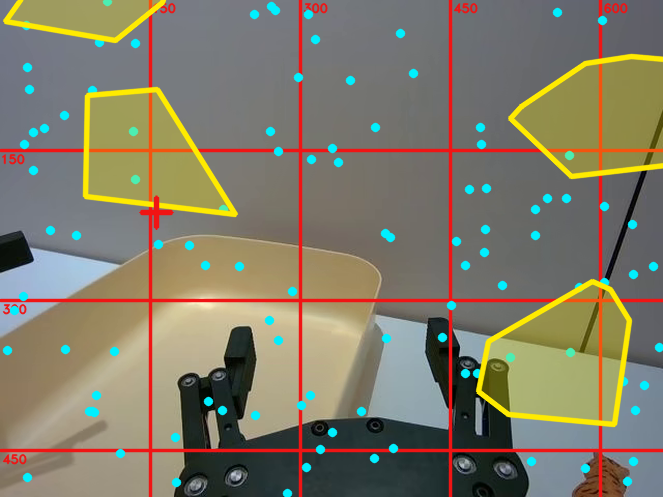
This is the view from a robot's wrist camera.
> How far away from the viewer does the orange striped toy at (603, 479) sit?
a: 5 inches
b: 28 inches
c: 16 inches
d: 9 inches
d
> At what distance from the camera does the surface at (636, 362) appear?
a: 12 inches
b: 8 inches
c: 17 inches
c
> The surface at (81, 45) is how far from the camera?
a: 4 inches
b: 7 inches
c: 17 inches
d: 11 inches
c
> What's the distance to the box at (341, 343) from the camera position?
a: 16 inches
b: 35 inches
a
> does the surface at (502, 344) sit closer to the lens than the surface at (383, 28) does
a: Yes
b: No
b
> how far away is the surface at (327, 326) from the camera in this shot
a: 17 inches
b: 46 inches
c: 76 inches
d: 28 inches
a
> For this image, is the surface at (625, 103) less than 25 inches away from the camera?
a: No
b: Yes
b
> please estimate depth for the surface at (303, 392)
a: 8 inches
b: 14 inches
b
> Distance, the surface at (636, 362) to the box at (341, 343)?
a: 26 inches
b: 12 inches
b
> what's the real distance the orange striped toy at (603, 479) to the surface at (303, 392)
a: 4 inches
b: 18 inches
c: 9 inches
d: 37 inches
c
